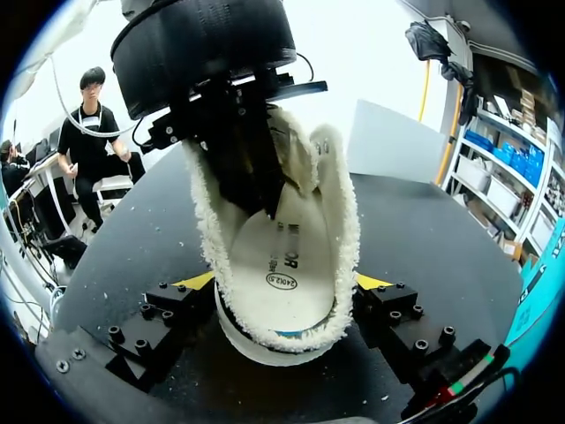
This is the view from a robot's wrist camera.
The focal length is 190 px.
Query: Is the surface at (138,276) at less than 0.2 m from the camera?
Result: yes
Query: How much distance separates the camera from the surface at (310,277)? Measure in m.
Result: about 0.105 m
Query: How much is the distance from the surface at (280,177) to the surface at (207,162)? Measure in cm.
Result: about 5.5 cm
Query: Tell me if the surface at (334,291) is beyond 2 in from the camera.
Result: yes
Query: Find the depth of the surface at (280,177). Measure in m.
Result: about 0.139 m
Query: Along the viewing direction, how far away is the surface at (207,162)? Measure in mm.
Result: about 117 mm
